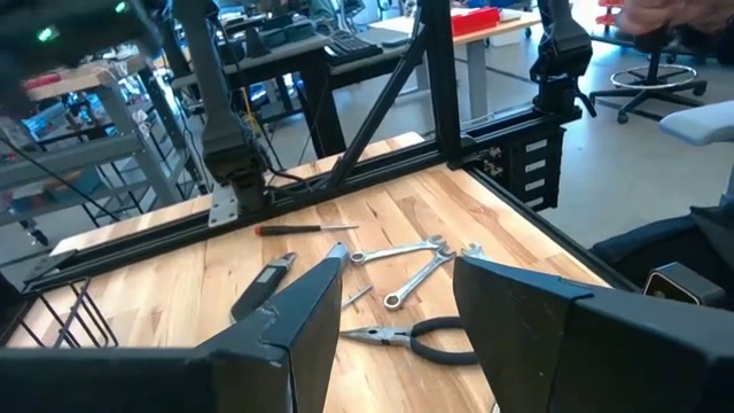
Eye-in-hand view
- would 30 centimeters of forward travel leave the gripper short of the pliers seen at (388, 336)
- No
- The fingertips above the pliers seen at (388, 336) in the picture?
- Yes.
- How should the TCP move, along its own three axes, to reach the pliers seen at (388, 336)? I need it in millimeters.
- In the end effector's own frame, reaching the pliers seen at (388, 336) takes a move of 8 millimeters to the right, 197 millimeters down and 218 millimeters forward.
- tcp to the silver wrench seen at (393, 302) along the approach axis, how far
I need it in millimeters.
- Ignoring sideways offset, the silver wrench seen at (393, 302) is ahead of the fingertips along the approach axis by 272 millimeters.
